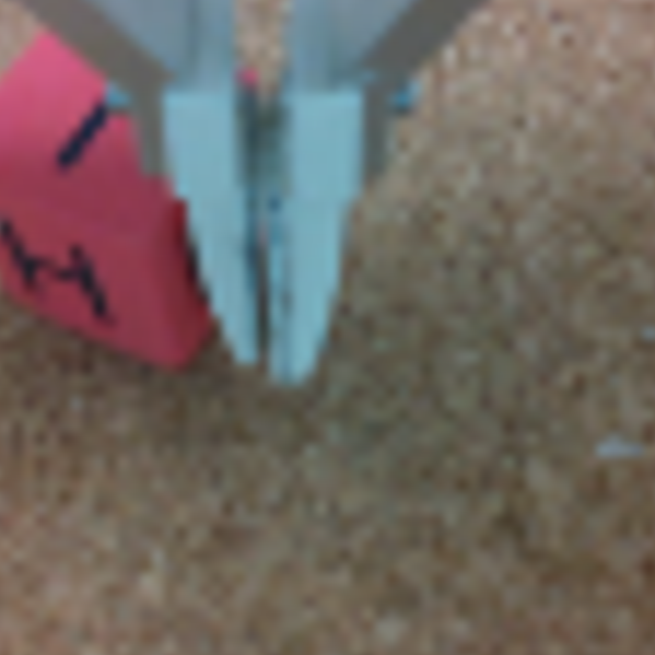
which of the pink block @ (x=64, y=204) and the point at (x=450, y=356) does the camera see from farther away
The point at (x=450, y=356).
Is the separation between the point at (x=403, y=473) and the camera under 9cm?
No.
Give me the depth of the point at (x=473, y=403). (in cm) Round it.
19cm.
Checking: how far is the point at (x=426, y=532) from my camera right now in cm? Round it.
18cm.
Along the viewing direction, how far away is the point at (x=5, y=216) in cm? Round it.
18cm.
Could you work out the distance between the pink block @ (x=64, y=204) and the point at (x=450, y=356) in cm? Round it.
7cm.
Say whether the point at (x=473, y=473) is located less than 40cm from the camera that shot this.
Yes.
